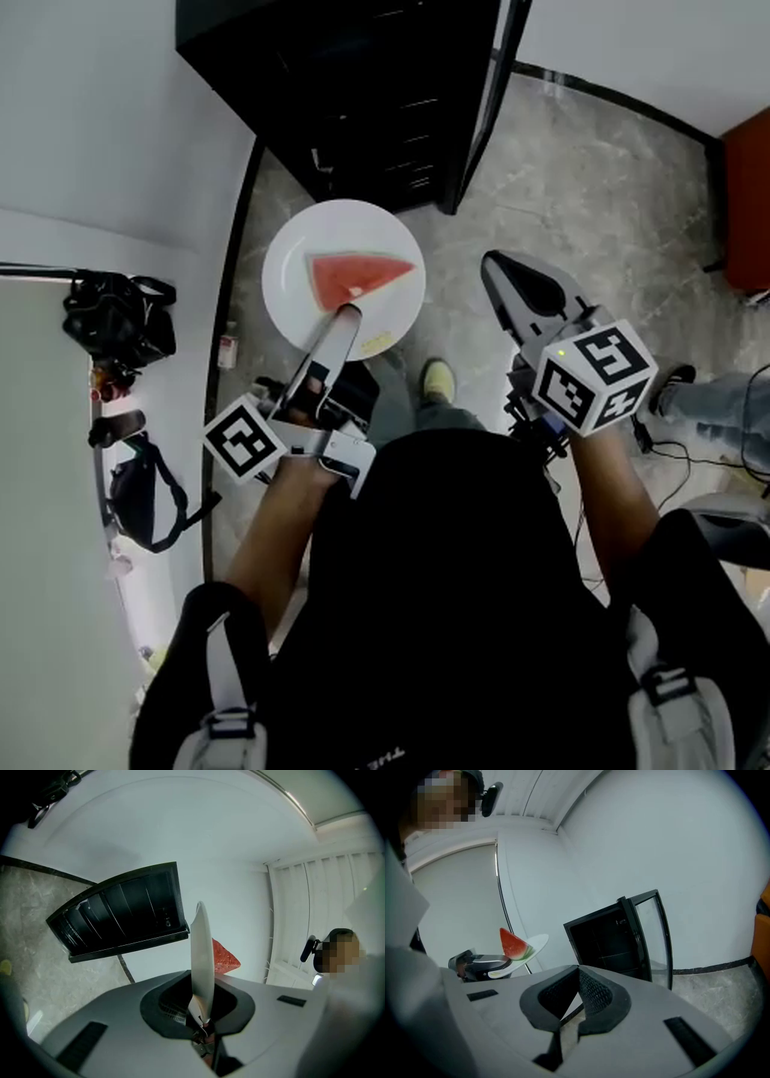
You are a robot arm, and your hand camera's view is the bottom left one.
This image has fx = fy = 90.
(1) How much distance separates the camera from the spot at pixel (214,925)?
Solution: 48in
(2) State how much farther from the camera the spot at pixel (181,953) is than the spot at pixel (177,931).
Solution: 27in
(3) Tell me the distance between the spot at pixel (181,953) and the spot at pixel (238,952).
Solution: 36in
